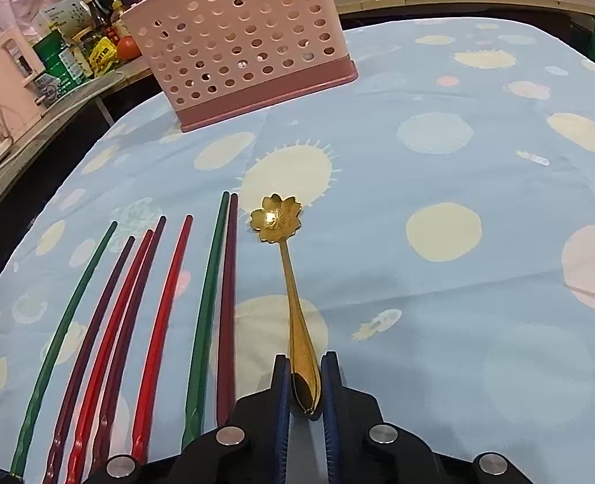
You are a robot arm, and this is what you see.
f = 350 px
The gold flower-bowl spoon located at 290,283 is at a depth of 160 mm.
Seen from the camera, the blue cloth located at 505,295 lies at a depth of 120 mm.
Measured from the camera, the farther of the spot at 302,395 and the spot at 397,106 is the spot at 397,106.
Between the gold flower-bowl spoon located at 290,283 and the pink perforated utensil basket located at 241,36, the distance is 234 mm.
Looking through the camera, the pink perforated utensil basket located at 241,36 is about 273 mm away.
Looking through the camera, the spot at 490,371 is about 104 mm away.
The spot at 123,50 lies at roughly 783 mm from the camera.
